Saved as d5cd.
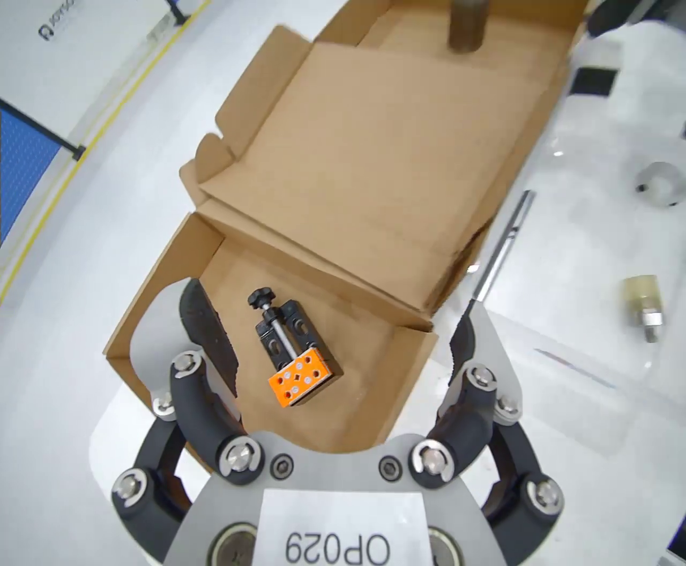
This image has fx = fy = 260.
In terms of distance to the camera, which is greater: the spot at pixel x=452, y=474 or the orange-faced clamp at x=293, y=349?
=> orange-faced clamp at x=293, y=349
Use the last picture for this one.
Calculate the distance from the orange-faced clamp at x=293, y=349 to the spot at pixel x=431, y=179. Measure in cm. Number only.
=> 22.7
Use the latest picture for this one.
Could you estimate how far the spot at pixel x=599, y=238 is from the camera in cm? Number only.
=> 24.8
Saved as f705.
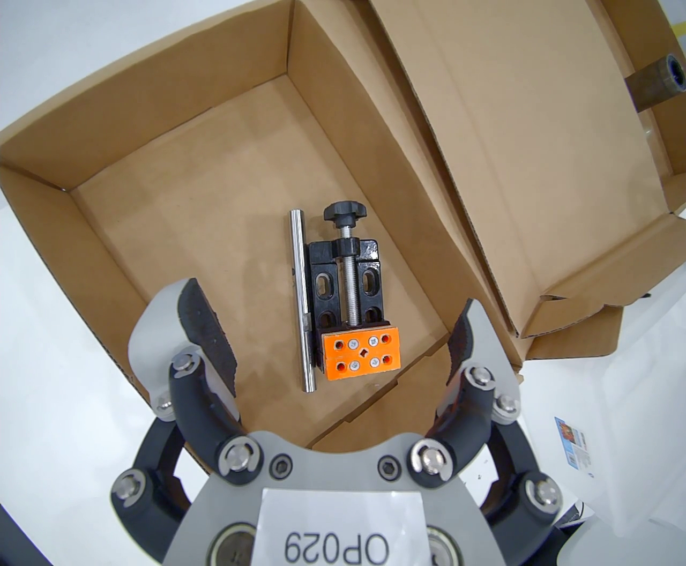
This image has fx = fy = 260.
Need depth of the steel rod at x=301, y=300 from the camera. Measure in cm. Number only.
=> 20.8
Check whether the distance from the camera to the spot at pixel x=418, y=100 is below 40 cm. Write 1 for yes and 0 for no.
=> 1
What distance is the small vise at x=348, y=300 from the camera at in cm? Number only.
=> 19.8
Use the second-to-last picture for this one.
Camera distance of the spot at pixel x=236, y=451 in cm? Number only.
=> 6.1
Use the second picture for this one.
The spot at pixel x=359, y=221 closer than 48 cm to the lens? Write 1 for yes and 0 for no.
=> 1
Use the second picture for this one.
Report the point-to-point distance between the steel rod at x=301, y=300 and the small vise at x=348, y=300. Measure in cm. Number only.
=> 3.9
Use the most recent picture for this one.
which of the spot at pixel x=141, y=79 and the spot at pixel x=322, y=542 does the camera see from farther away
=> spot at pixel x=141, y=79
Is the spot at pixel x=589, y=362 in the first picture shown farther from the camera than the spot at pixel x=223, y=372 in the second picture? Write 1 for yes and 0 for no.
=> 1
